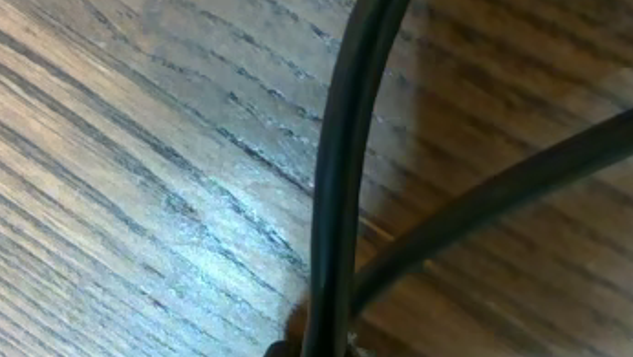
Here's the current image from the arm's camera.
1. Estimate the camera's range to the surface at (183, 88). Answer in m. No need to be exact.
The surface at (183, 88) sits about 0.08 m away.
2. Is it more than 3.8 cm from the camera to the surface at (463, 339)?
Yes
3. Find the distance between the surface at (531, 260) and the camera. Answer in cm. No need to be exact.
I'd say 8 cm.
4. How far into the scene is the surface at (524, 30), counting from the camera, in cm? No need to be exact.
7 cm or so.
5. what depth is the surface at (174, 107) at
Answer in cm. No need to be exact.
Depth: 8 cm.
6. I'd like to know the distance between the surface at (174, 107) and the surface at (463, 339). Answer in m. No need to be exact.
Approximately 0.05 m.
